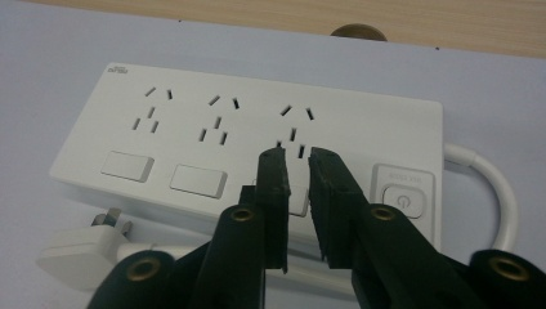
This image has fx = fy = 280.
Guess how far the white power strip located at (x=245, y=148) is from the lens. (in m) about 0.152 metres
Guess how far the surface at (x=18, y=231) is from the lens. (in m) about 0.176 metres
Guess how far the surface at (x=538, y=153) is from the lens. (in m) about 0.157 metres
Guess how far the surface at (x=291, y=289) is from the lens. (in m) about 0.145 metres
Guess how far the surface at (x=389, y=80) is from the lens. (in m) about 0.187 metres
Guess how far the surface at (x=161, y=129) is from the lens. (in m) about 0.164 metres
